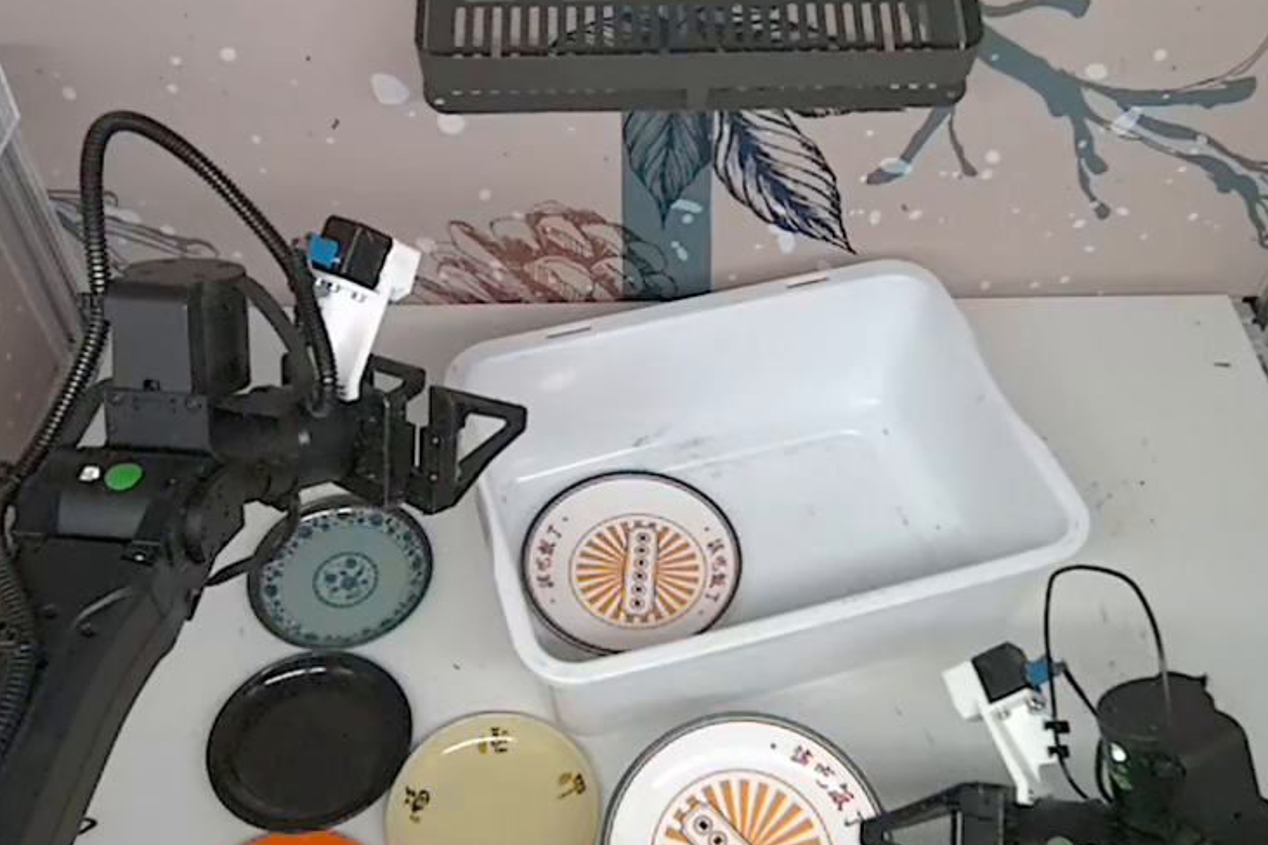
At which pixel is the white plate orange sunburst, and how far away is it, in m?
(602, 622), 1.003 m
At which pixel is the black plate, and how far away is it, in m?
(294, 743), 0.928 m
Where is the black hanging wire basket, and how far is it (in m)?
(878, 16), 0.954 m
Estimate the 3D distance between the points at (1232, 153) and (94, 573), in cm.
103.7
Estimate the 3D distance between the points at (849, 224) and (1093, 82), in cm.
24.8
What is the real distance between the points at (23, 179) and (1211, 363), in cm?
111.5
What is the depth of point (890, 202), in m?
1.187
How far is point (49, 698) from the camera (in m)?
0.479
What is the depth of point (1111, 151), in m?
1.144
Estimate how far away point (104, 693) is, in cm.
57.8
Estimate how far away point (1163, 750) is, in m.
0.620
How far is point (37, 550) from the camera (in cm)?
52.8
